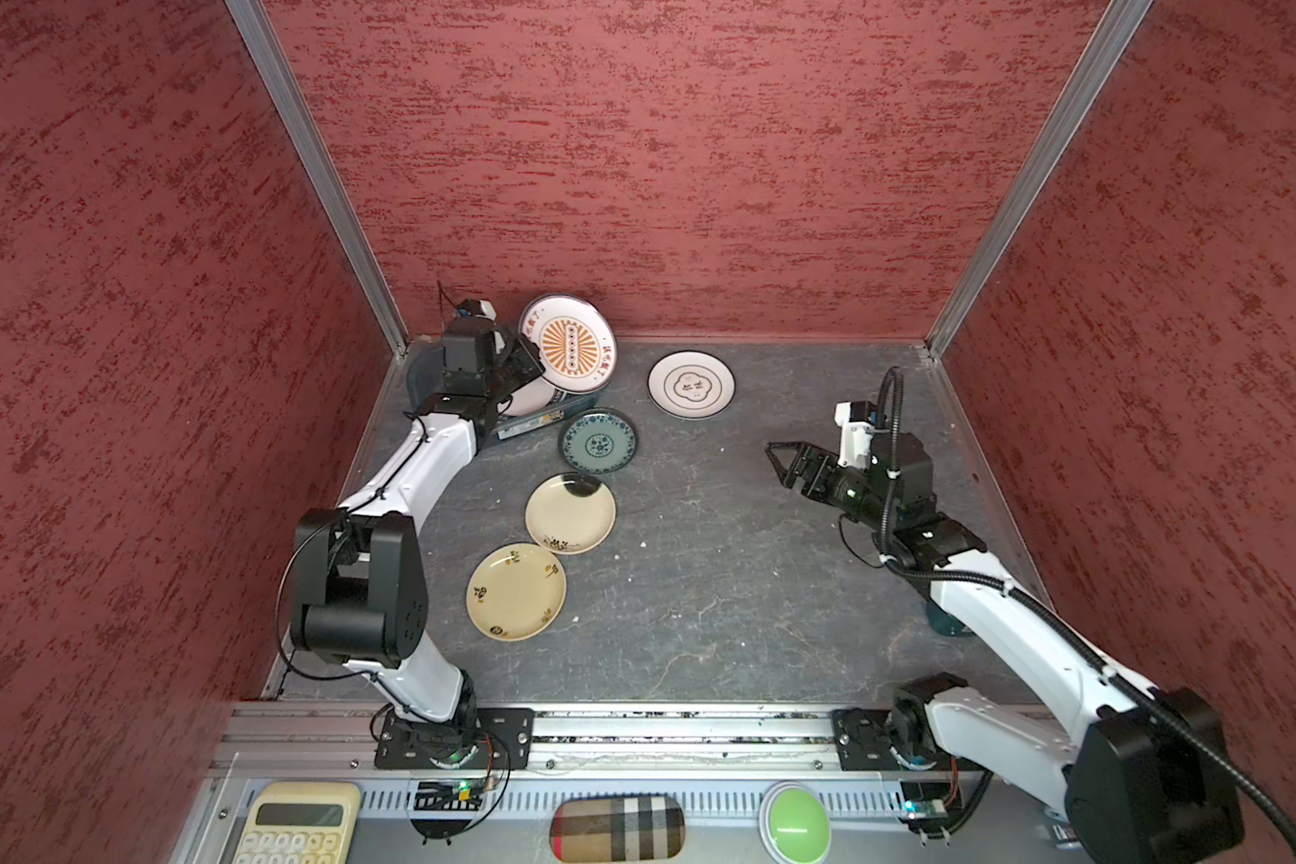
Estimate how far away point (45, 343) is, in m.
0.528
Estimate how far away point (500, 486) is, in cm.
101.0
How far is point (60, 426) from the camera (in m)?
0.541
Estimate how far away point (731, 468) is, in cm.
104.8
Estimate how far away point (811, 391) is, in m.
1.171
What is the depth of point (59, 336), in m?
0.541
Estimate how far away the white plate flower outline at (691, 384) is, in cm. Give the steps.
Opposite edges: (646, 384), (736, 384)
Real size ~ 18.8 cm
Apparent size = 736 - 646 = 90 px
Focal length ~ 560 px
Distance = focal length * real size / apparent size = 560 * 18.8 / 90 = 117.0 cm
